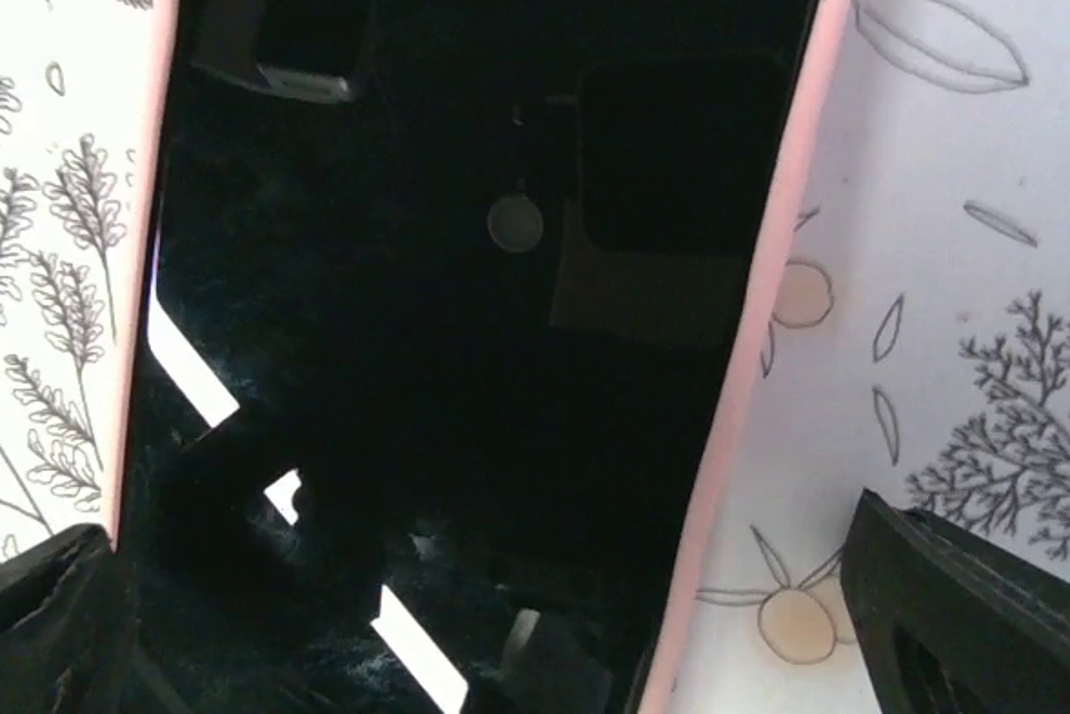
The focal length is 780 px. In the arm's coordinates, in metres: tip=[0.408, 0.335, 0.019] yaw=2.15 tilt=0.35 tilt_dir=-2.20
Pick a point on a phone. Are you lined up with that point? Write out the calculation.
Phone: at (478, 260)
Where the gripper would land: (510, 542)
Gap right in the image ≈ -0.003 m
Gap up in the image ≈ 0.037 m
Image right, in the arm's axes = (cos(yaw), sin(yaw)) = (cos(2.15), sin(2.15)) = (-0.547, 0.837)
Image up, in the arm's axes = (-sin(yaw), cos(yaw)) = (-0.837, -0.547)
Move = gap right * image right + gap up * image up = -0.003 * (-0.547, 0.837) + 0.037 * (-0.837, -0.547) = (-0.029, -0.023) m
New position = tip + move = (0.408, 0.335) + (-0.029, -0.023) = (0.379, 0.312) m
Distance to move = sqrt((-0.029)^2 + (-0.023)^2) = 0.037 m
Lined up (within 0.02 m)? 0.037 >= 0.02, so no
